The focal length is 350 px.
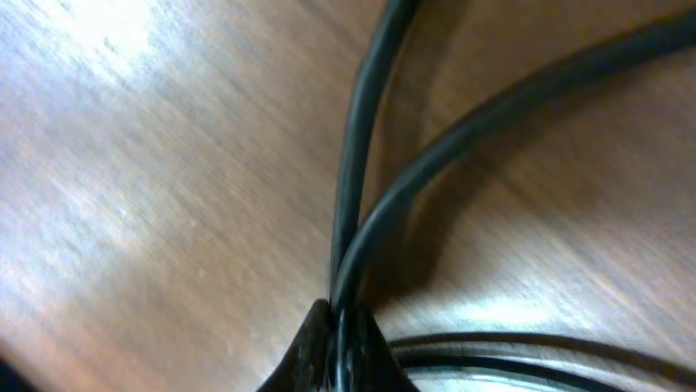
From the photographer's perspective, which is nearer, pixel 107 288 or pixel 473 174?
pixel 473 174

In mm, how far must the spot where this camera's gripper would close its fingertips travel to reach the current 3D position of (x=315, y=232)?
26

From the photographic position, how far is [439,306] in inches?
3.56

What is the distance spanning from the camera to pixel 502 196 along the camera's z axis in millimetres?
76

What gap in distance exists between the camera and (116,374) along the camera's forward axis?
0.16 m

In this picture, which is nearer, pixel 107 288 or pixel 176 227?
pixel 176 227

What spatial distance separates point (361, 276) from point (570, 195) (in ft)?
0.16

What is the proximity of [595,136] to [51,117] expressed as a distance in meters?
0.15

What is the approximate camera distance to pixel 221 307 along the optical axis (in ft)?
0.40

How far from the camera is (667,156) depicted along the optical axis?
0.214 ft

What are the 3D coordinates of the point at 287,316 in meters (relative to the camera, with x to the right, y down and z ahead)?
(-0.018, 0.039, 0.112)

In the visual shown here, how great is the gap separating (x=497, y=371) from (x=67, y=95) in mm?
148

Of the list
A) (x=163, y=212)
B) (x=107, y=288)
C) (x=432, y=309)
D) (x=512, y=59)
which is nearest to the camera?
(x=512, y=59)

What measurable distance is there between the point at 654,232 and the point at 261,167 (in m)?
0.09

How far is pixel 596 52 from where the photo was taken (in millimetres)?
61

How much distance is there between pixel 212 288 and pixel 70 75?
3.13 inches

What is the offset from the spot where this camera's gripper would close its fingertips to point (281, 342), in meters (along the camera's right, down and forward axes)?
(-0.021, 0.014, 0.022)

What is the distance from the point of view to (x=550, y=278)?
0.08 metres

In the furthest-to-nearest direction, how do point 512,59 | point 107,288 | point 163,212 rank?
point 107,288 → point 163,212 → point 512,59

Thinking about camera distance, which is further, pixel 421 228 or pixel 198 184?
pixel 198 184

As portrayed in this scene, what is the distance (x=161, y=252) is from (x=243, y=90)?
0.07 m

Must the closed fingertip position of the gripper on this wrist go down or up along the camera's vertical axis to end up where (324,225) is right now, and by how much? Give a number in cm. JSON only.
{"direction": "up", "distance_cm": 2.6}

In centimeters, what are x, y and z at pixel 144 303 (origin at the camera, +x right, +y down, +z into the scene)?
(-7.7, 4.2, 13.5)

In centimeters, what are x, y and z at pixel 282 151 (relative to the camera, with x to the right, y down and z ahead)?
(-1.6, -1.1, 9.2)

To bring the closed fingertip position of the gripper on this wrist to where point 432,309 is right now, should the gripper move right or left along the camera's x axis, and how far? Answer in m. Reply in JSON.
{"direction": "right", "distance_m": 0.023}

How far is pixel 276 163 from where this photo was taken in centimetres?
9.4

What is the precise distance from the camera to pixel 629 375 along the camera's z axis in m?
0.08
